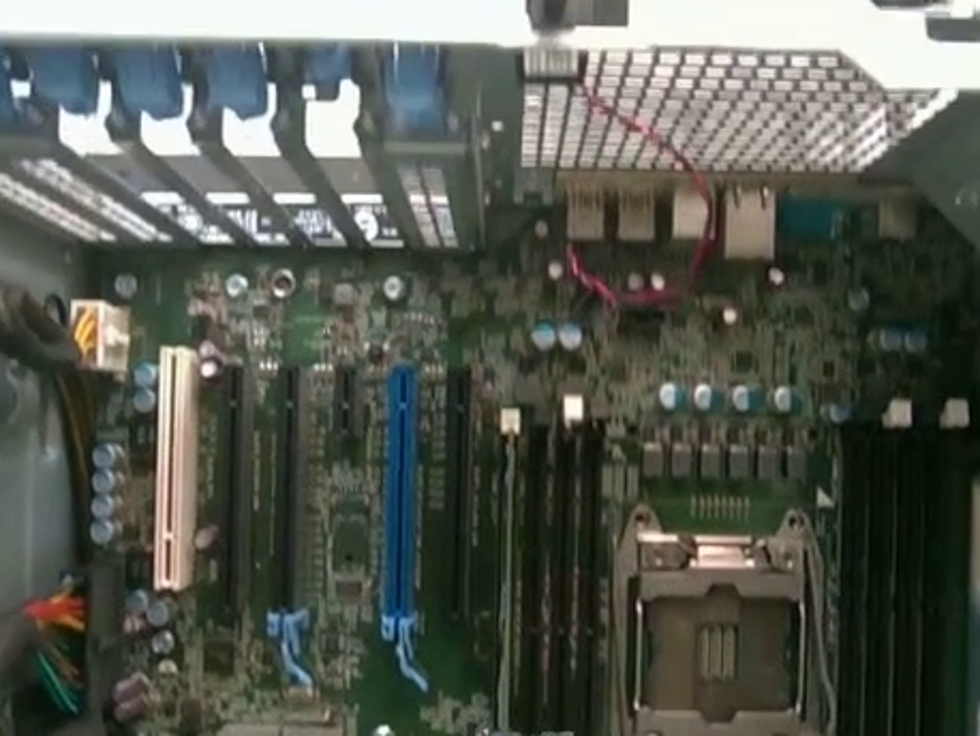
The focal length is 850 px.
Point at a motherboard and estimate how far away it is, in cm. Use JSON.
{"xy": [429, 501], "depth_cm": 31.3}
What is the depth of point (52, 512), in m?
0.30
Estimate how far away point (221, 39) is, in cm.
16.5
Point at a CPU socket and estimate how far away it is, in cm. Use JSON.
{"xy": [713, 634], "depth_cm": 30.7}
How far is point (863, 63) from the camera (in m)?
0.17
